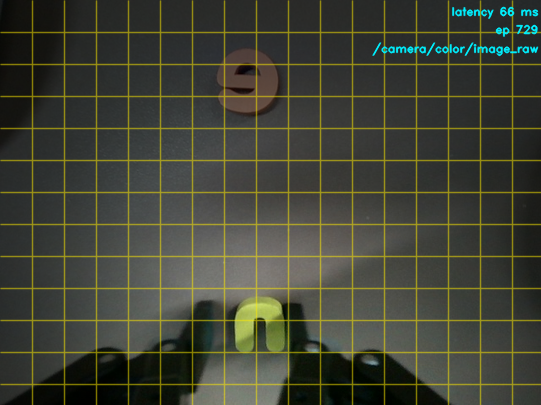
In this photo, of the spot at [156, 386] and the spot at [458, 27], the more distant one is the spot at [458, 27].
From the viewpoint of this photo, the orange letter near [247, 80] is thirteen centimetres away.
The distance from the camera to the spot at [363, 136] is fifteen centimetres.
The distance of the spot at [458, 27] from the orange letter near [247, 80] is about nine centimetres.
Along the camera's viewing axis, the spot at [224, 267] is fifteen centimetres out.
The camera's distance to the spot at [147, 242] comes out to fifteen centimetres.
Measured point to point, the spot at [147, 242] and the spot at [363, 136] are eleven centimetres apart.
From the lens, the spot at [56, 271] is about fifteen centimetres away.
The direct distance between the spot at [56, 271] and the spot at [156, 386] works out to ten centimetres.
